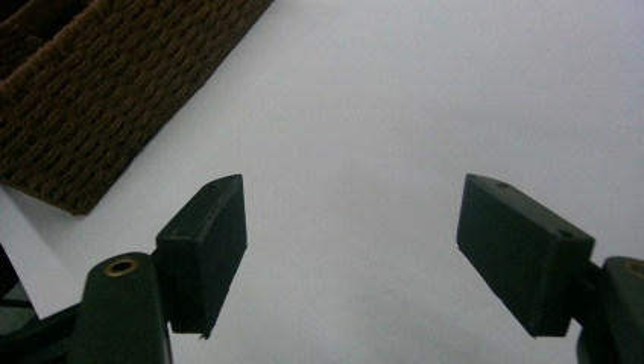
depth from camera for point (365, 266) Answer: 20.3 centimeters
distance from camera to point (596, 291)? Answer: 6.5 centimeters
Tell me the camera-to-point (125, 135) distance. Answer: 33.5 centimeters
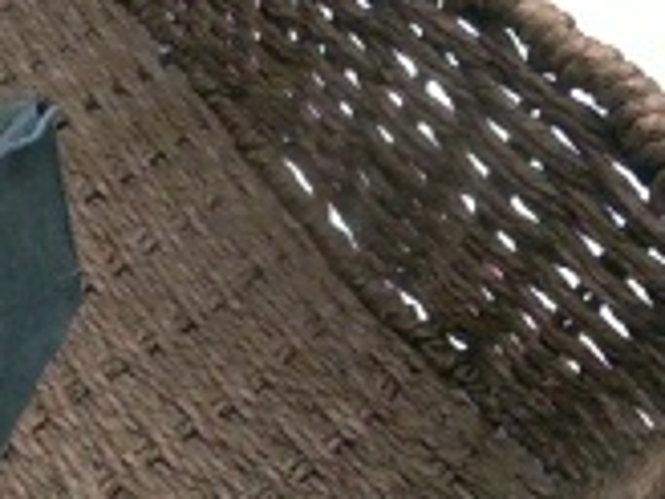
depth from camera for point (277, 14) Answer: 22.5 centimeters
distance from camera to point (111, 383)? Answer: 23.2 centimeters
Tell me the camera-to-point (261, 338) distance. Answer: 24.3 centimeters
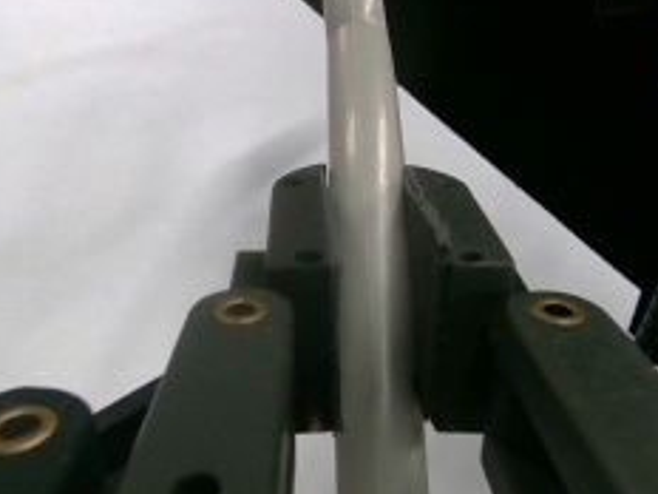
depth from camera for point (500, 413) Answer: 8.2 centimeters
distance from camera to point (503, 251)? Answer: 8.8 centimeters
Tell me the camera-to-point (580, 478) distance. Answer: 5.8 centimeters
